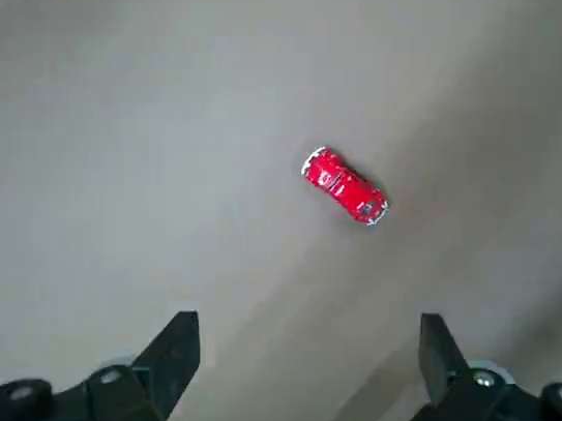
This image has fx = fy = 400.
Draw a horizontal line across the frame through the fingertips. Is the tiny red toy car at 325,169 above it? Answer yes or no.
yes
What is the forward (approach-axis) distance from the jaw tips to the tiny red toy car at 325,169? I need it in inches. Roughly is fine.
13
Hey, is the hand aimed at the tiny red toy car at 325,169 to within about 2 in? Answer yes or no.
yes
